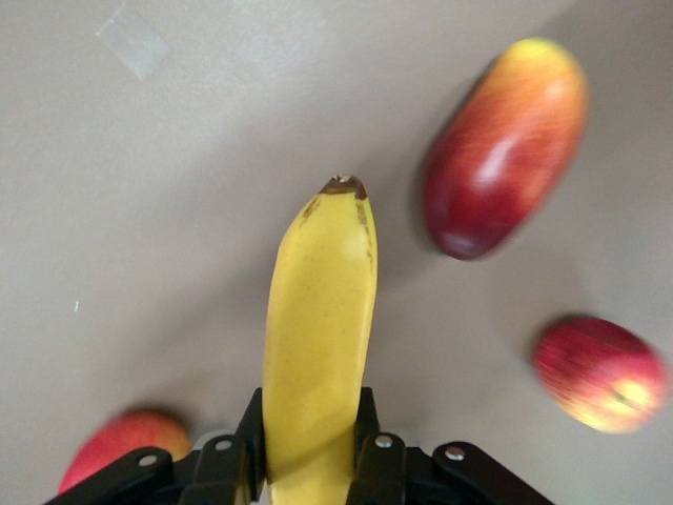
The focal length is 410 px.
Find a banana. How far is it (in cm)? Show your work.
Location: (323, 283)
Edge pixels: (266, 334), (367, 347)
Apparent span = √((367 − 266)² + (347 − 334)²) = 102 px
True span ≈ 3.5 cm
Distance = focal length × true span ÷ apparent span = 410 × 3.5 ÷ 102 = 14.1 cm
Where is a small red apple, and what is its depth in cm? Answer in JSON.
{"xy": [131, 430], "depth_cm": 26.2}
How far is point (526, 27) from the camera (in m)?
0.233
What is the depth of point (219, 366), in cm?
28.6
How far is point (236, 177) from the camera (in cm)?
24.2
